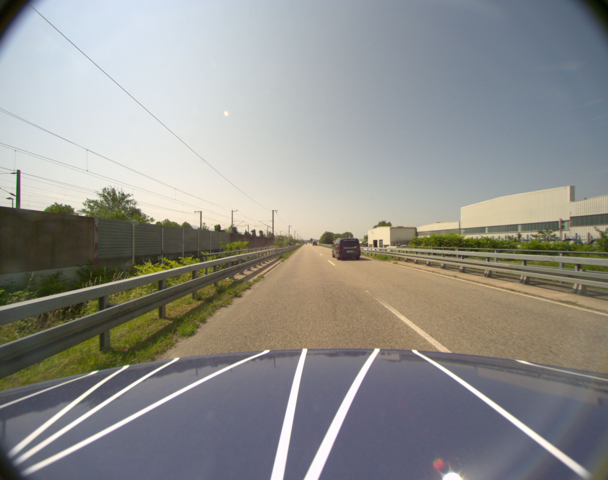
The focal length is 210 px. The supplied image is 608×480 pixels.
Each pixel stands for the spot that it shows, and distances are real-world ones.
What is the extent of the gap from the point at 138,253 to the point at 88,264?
123 inches

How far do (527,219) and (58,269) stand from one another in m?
57.4

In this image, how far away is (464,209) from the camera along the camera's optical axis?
51.5 metres

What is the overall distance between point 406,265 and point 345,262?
4107mm

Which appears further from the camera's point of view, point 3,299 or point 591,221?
point 591,221

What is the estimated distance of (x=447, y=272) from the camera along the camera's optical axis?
11.1m

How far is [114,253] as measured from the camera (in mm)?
11125

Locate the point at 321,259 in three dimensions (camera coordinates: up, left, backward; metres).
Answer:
(-1.89, -1.82, -24.12)

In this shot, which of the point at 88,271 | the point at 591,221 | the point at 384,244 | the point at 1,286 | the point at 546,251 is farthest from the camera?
the point at 384,244

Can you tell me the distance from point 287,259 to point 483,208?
48.5 metres

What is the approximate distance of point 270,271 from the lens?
40.6 feet

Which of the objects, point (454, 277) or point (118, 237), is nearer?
point (454, 277)

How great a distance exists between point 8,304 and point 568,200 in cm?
5530

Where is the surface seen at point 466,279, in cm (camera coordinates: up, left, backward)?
(-158, -681, -900)

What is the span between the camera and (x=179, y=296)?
4490 mm

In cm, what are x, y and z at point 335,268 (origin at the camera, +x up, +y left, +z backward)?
(-180, -208, -1489)

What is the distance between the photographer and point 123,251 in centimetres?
1176

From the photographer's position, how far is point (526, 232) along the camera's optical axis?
37.9m

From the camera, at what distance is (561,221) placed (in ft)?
108

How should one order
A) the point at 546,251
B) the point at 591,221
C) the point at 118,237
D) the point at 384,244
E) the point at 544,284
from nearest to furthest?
1. the point at 544,284
2. the point at 118,237
3. the point at 546,251
4. the point at 591,221
5. the point at 384,244

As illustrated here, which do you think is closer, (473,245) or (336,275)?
(336,275)

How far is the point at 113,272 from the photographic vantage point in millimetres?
10366

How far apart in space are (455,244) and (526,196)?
36.2m
